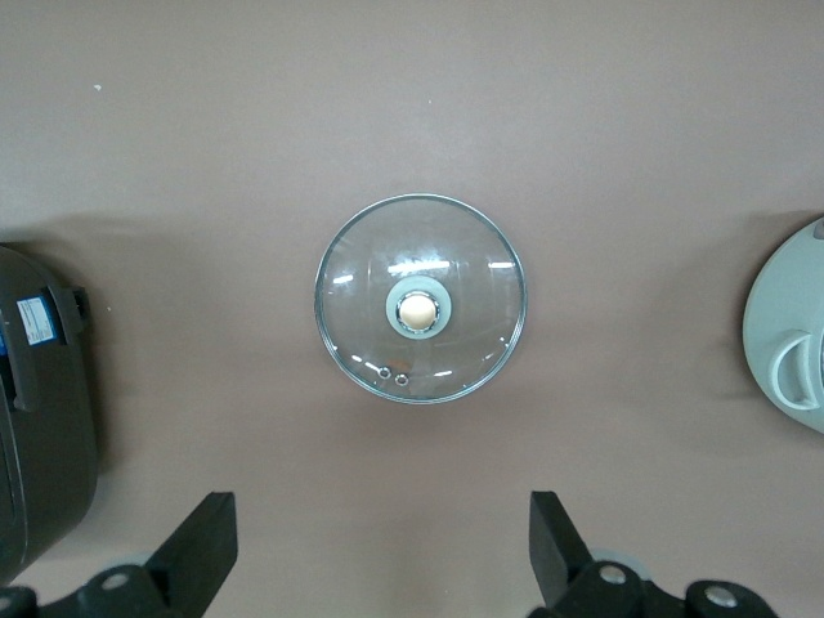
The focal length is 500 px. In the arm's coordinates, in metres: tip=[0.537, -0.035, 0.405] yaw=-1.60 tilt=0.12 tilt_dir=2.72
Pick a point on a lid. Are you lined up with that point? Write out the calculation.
Lid: at (421, 289)
Going straight down, the gripper lands at: (422, 304)
Offset right in the image: about -0.001 m
Offset up in the image: about 0.013 m
Image right, in the arm's axes = (cos(yaw), sin(yaw)) = (cos(-1.60), sin(-1.60)) = (-0.029, -1.000)
Image up, in the arm's axes = (-sin(yaw), cos(yaw)) = (1.000, -0.029)
Move = offset right * image right + offset up * image up = -0.001 * (-0.029, -1.000) + 0.013 * (1.000, -0.029) = (0.013, 0.001) m
New position = tip + move = (0.537, -0.035) + (0.013, 0.001) = (0.550, -0.034) m
Length of the move = sqrt(0.013^2 + 0.001^2) = 0.013 m
Lined up (within 0.02 m)? 0.013 < 0.02, so yes
